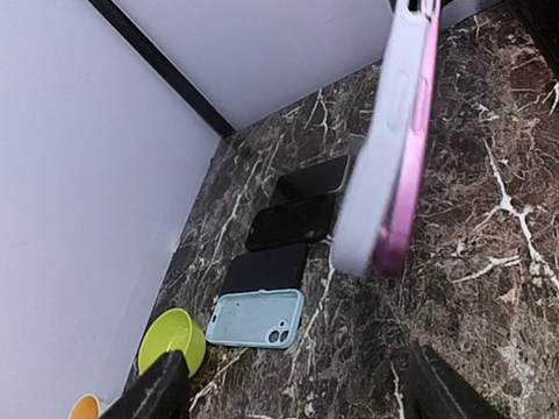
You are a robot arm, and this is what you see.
Query: Is the black case located at (276,268) situated within 100cm of the tips of the gripper's fingers, straight-line? Return a boolean.
Result: True
Query: Across the image, toward the pink phone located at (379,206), which way does the black case located at (276,268) need to go? Left or right?
Result: right
Query: Versus the black case located at (276,268), is the pink phone closer or farther in camera depth?
Result: closer
